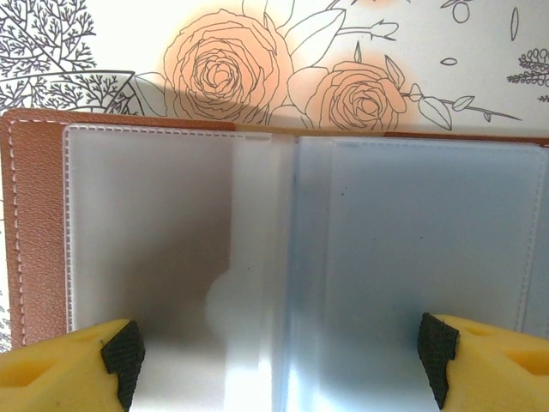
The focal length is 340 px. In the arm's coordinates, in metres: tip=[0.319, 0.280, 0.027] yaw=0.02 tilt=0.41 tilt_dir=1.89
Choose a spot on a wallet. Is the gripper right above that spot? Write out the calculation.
Wallet: at (277, 261)
Where the gripper would land: (284, 322)
Gap right in the image ≈ -0.002 m
Gap up in the image ≈ 0.019 m
Image right, in the arm's axes = (cos(yaw), sin(yaw)) = (cos(0.02), sin(0.02)) = (1.000, 0.020)
Image up, in the arm's axes = (-sin(yaw), cos(yaw)) = (-0.020, 1.000)
Move = gap right × image right + gap up × image up = -0.002 × (1.000, 0.020) + 0.019 × (-0.020, 1.000) = (-0.002, 0.019) m
Goal = tip + move = (0.319, 0.280) + (-0.002, 0.019) = (0.317, 0.299) m
Length of the move = √((-0.002)² + 0.019²) = 0.019 m
Lined up (within 0.02 m)? 0.019 < 0.02, so yes
